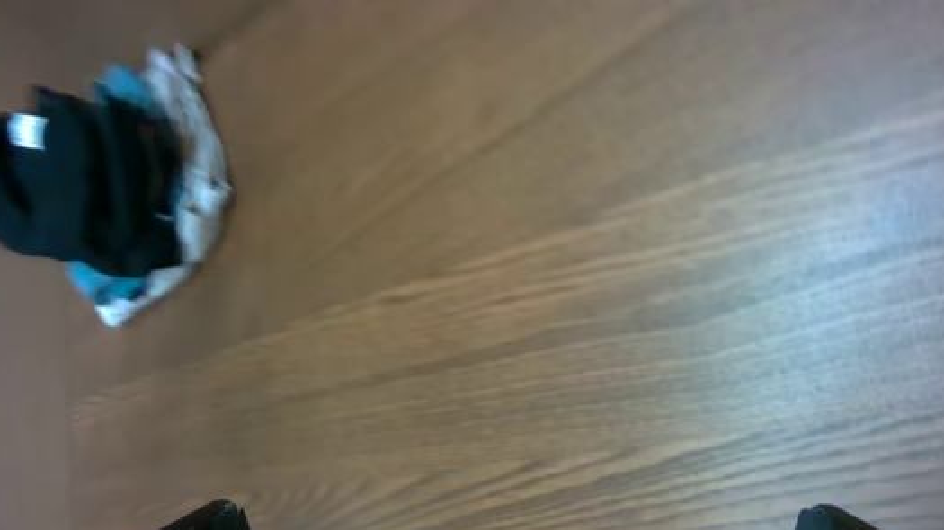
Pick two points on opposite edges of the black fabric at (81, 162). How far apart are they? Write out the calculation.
Physical span: about 17.4 cm
Opposite edges: (81, 101), (81, 261)
Span in the image = 261 - 101 = 160 px
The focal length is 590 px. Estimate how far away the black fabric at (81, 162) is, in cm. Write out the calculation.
Distance from the camera = focal length * physical span / span in the image = 590 * 17.4 / 160 = 64.2 cm
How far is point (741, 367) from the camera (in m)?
0.356
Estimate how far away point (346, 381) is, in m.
0.551
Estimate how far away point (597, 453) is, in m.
0.405
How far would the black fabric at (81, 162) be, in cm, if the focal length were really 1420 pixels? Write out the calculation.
Distance from the camera = focal length * physical span / span in the image = 1420 * 17.4 / 160 = 154.4 cm
